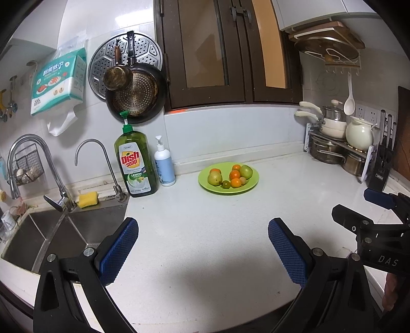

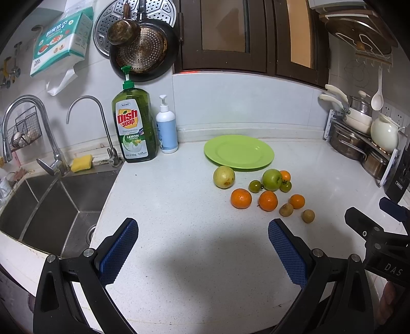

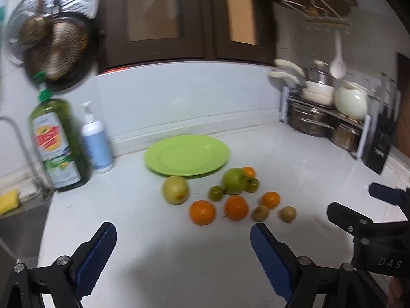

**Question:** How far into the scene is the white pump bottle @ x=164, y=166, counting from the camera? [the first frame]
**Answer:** Approximately 531 mm.

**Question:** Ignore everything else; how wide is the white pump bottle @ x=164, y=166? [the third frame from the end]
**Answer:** Approximately 59 mm.

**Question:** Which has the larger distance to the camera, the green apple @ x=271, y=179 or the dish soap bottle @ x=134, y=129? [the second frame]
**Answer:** The dish soap bottle.

